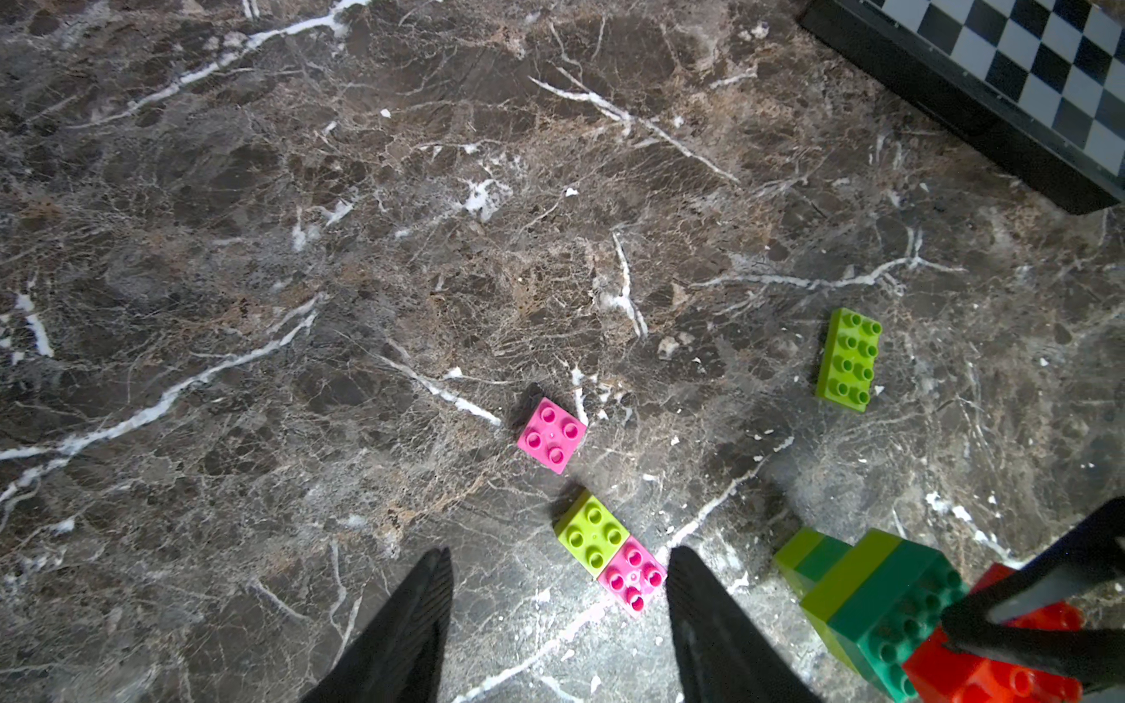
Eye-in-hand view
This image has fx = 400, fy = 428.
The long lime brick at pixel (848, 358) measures 3.8 centimeters across.
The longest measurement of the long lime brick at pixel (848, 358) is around 6.3 centimeters.
